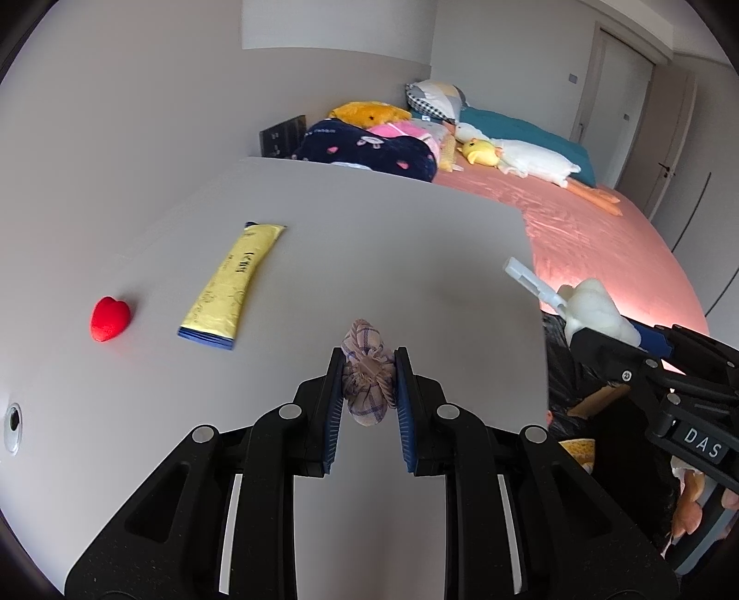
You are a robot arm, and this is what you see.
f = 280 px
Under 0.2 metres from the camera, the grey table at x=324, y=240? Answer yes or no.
no
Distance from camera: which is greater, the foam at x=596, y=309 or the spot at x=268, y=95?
spot at x=268, y=95
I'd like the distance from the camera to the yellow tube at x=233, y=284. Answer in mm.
212
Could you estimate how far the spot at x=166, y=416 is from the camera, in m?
0.147
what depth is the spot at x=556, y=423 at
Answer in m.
0.431
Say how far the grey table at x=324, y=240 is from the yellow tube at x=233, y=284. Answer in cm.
10.8
